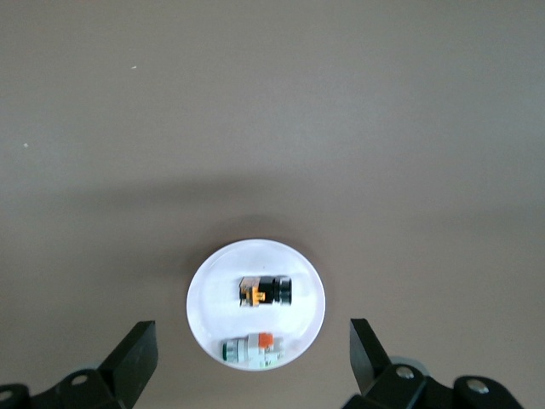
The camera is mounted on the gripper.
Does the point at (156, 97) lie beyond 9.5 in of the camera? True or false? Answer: true
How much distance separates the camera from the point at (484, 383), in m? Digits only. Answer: 0.09
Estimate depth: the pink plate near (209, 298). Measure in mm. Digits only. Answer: 445
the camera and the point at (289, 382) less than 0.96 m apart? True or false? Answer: true
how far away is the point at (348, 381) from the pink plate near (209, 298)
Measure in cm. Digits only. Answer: 24
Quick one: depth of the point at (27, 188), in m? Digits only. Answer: 0.42
